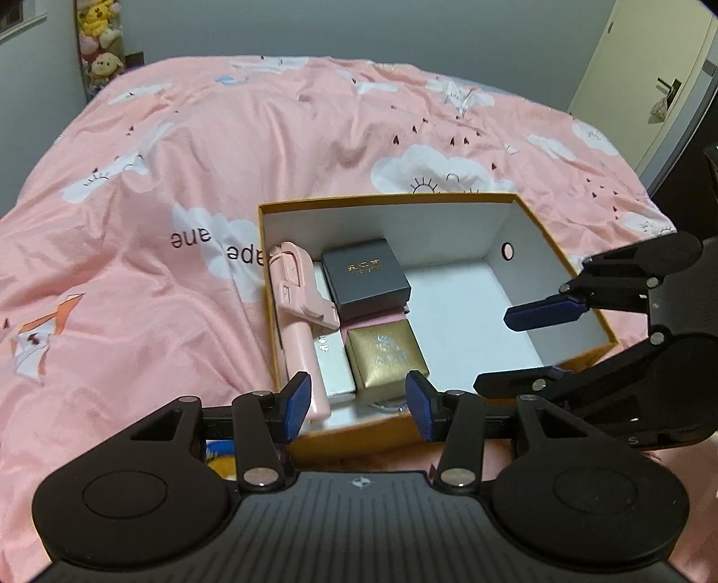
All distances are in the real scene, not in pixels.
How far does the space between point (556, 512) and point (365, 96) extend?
2.288 feet

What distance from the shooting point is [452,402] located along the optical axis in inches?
4.14

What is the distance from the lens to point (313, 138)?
41.6 centimetres

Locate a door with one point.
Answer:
(650, 76)

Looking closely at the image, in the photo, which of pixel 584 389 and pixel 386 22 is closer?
pixel 584 389

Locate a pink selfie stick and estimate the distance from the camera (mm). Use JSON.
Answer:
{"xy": [294, 305], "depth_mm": 275}

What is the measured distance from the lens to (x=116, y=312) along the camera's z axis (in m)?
0.28

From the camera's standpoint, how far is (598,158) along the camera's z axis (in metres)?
0.76

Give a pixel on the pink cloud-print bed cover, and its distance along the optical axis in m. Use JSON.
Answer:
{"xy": [224, 134], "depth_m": 0.377}

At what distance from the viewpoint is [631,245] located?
5.87 inches

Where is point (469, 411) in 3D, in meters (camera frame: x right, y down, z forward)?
(0.032, 0.033, 0.092)

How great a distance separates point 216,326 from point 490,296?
12.83 inches

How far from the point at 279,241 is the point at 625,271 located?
0.30 meters

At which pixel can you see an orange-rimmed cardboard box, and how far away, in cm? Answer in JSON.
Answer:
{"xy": [385, 199], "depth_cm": 32.3}

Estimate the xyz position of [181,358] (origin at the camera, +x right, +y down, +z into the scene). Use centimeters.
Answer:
(-16.0, 5.2, 26.7)

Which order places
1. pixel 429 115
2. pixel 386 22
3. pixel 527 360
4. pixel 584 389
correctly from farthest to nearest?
pixel 386 22, pixel 429 115, pixel 527 360, pixel 584 389

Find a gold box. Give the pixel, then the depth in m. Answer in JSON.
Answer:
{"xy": [385, 354], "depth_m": 0.281}

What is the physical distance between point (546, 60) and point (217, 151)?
2438mm

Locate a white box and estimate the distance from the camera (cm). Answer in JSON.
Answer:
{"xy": [334, 363], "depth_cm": 29.8}

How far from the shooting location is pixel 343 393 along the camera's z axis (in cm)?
28.3

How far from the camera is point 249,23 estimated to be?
1261 mm

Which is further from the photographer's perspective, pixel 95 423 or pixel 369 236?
pixel 369 236

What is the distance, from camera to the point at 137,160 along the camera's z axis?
355mm
